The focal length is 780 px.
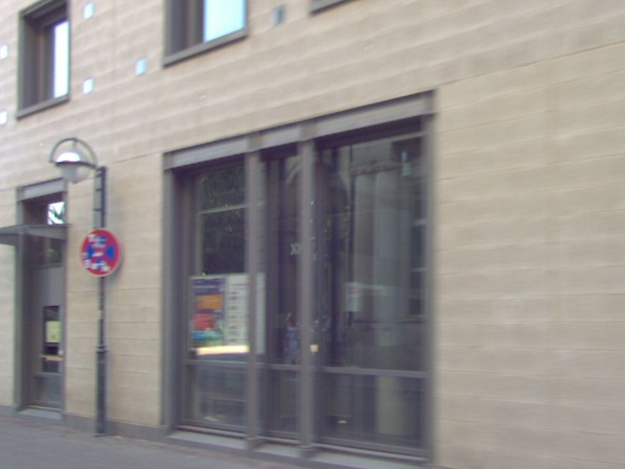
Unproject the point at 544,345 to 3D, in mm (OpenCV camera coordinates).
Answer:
(1774, 825, 5948)

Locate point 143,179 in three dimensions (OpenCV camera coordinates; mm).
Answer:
(-2071, -643, 9617)

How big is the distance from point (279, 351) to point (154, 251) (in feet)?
7.13

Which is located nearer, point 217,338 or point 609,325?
point 609,325

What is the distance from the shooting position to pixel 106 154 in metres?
10.2

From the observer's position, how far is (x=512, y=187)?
628 cm

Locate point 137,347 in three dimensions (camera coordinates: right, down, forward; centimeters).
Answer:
(-213, 133, 943)

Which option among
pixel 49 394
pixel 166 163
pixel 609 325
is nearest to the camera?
pixel 609 325

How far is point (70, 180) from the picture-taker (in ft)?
32.2

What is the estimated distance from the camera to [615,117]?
5.75 metres

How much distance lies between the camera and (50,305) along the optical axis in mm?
11303

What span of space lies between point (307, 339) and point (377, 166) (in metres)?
2.42

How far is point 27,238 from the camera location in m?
11.8

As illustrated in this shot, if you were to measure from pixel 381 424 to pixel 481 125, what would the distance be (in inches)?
231

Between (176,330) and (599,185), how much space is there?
5.26 meters

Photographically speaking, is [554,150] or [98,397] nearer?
[554,150]

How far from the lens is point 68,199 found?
422 inches

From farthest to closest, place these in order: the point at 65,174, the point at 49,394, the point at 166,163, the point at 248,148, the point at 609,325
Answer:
1. the point at 49,394
2. the point at 65,174
3. the point at 166,163
4. the point at 248,148
5. the point at 609,325

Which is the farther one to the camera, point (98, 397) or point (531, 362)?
point (98, 397)

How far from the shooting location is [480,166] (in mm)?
6499

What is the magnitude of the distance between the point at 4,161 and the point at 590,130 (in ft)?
30.1

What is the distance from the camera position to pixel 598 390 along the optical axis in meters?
5.66

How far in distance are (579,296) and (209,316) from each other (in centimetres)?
457
